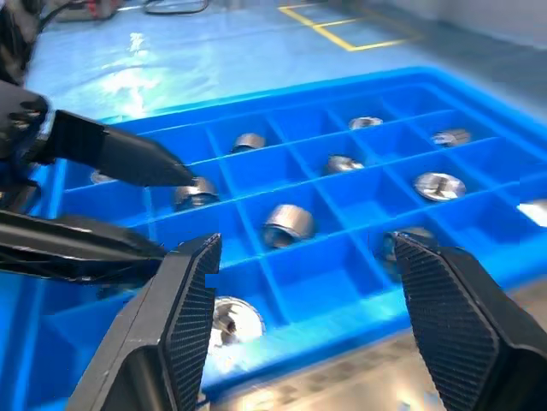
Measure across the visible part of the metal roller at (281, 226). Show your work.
True size ≈ 3.3 cm
Edge pixels: (264, 226), (314, 226)
Apparent size = 314 - 264 = 50 px
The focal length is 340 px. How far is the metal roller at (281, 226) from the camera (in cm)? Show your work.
Distance from the camera = focal length * true size / apparent size = 340 * 3.3 / 50 = 22.4 cm
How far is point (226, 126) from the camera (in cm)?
28.5
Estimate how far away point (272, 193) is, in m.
0.23
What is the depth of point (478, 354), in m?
0.06
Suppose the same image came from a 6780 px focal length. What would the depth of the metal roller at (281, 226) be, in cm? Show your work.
Distance from the camera = focal length * true size / apparent size = 6780 * 3.3 / 50 = 447.5 cm
